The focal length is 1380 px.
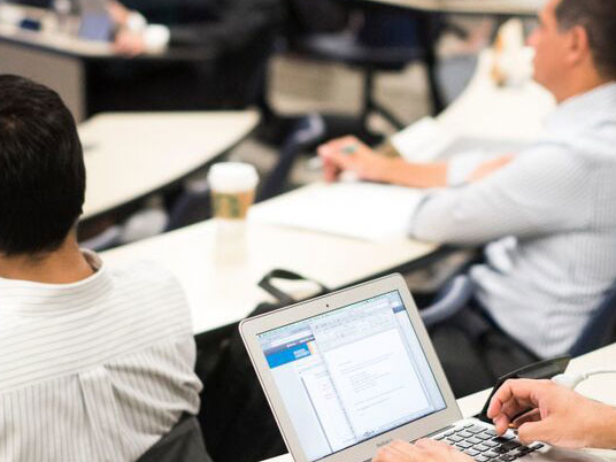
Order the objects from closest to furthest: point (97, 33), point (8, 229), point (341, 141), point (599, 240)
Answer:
point (8, 229), point (599, 240), point (341, 141), point (97, 33)

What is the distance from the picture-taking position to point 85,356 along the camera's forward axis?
1925 millimetres

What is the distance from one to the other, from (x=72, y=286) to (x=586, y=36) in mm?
1485

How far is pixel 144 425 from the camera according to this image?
6.60 ft

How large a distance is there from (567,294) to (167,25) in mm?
4646

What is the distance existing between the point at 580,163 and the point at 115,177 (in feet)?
4.67

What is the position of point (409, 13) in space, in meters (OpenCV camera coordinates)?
(0.51, -1.09, 6.90)

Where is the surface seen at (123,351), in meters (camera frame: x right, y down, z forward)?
(-0.26, 0.17, 1.97)

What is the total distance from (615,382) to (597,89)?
108cm

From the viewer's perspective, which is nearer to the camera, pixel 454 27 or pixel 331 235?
pixel 331 235

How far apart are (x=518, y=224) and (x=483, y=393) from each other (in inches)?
37.6

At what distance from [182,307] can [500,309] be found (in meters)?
1.08

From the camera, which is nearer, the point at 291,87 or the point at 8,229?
the point at 8,229

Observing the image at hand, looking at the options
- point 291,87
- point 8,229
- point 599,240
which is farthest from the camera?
point 291,87

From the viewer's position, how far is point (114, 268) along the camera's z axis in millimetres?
2091

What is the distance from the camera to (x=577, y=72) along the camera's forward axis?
2988mm

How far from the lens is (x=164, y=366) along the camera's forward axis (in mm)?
2028

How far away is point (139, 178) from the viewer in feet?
12.3

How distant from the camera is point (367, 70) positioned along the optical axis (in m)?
7.02

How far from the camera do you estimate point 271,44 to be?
6484mm

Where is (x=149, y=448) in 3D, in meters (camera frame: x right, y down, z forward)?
(-0.23, 0.32, 2.01)

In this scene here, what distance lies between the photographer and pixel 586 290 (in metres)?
2.88

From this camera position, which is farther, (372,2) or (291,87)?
(291,87)
